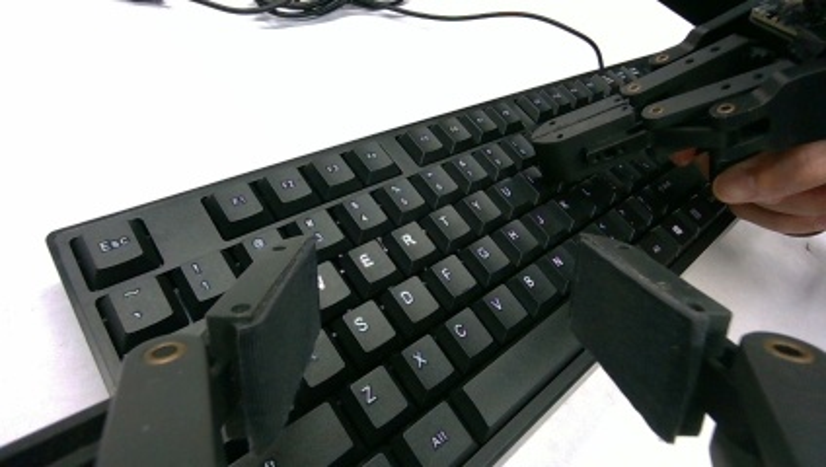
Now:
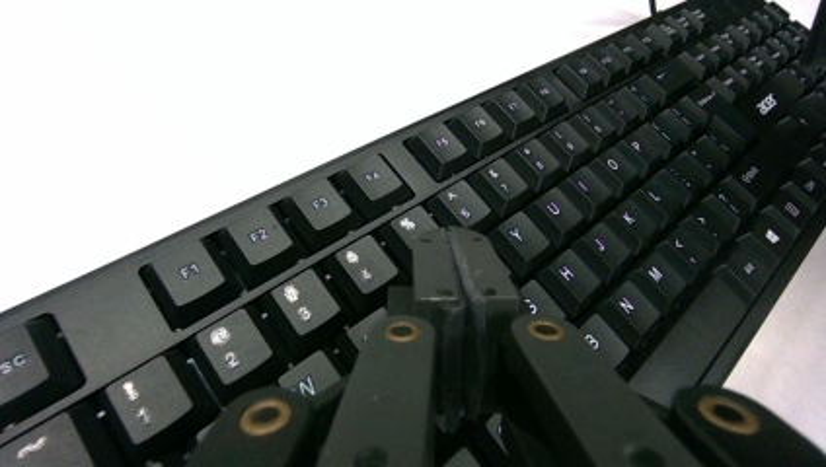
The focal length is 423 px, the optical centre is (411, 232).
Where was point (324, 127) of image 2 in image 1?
[335, 128]
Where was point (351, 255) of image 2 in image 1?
[354, 204]
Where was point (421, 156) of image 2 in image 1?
[408, 147]
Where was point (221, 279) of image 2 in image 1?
[260, 208]
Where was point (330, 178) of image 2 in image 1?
[341, 154]
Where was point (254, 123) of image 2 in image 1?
[281, 120]
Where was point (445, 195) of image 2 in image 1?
[424, 174]
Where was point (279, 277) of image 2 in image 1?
[302, 213]
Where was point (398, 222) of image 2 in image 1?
[389, 187]
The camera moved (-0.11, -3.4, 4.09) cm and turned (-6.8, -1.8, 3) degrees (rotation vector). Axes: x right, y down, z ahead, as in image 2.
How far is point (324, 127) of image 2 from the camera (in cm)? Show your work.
Match in image 1: (335, 128)
Lens distortion: small
Corrected for the turn = (335, 128) rotated by (6.8, 1.8, -3) degrees = (339, 78)
Shift in y = 78 − 127 = -49 px
Pixels from centre = 78 − 232 = -154 px
Depth = (focal length × move down − pixels from centre × move ahead) ÷ shift = (423 × (-3.4) − (-154) × 4.09) ÷ (-49) = (-1438.2 − (-629.86)) ÷ (-49) = -808.34 ÷ (-49) = 16.5 cm
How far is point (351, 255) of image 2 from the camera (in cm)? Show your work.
Match in image 1: (354, 204)
Lens distortion: small
Corrected for the turn = (354, 204) rotated by (6.8, 1.8, -3) degrees = (364, 156)
Shift in y = 156 − 255 = -99 px
Pixels from centre = 156 − 232 = -76 px
Depth = (focal length × move down − pixels from centre × move ahead) ÷ shift = (423 × (-3.4) − (-76) × 4.09) ÷ (-99) = (-1438.2 − (-310.84)) ÷ (-99) = -1127.36 ÷ (-99) = 11.4 cm
